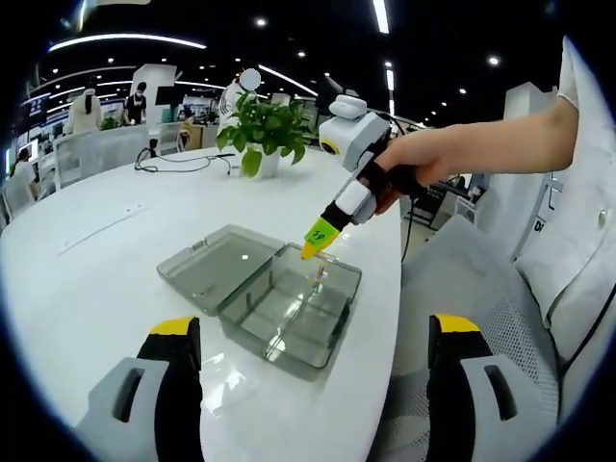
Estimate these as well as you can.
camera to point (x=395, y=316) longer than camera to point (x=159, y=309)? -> Yep.
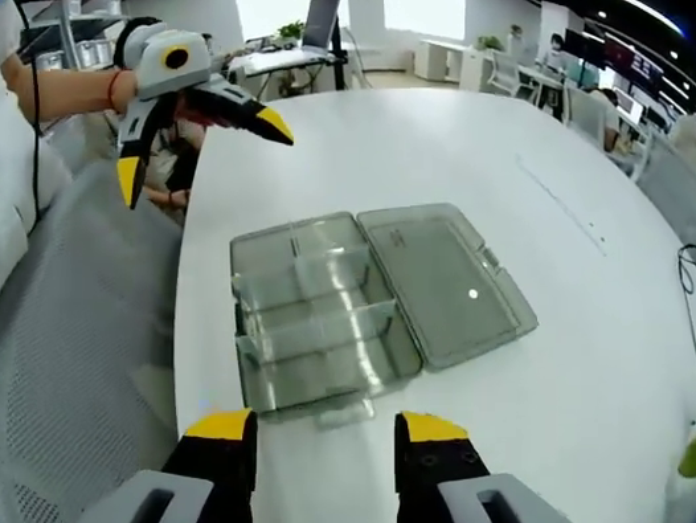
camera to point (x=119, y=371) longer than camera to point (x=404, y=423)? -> Yep.
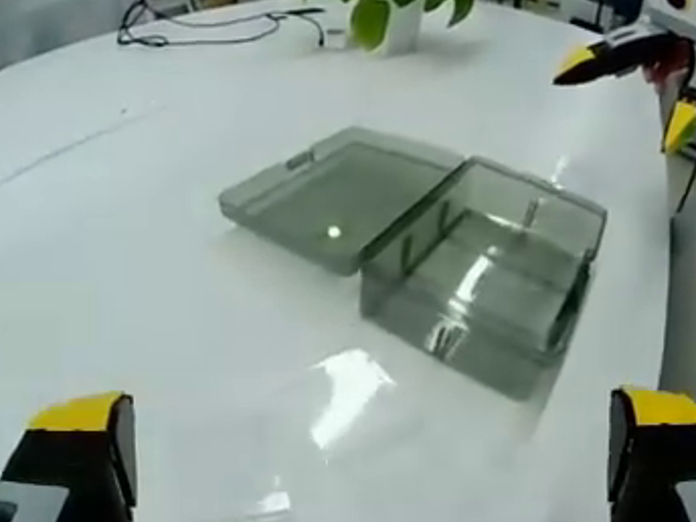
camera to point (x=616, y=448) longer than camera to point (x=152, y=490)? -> Nope.
